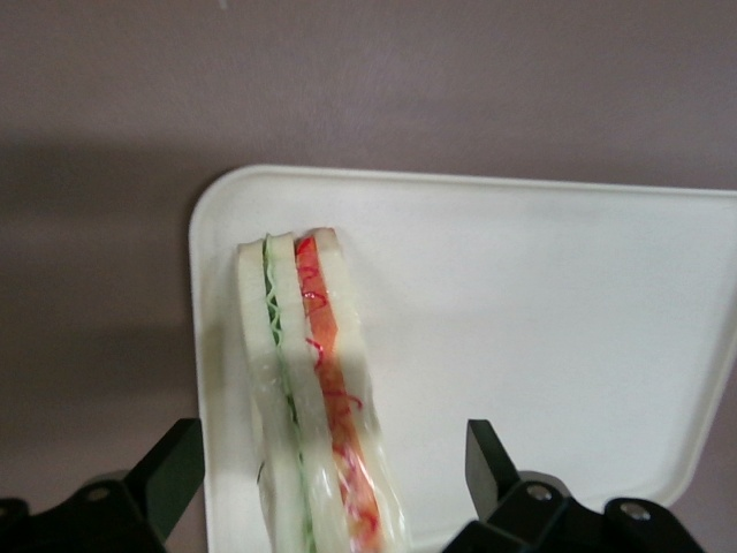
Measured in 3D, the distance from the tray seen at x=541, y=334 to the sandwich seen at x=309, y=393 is 17.8 cm.
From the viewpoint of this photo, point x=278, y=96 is 20.3 cm away.
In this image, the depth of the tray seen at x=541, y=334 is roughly 29.1 cm.
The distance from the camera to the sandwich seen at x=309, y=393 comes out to 17.6 cm.
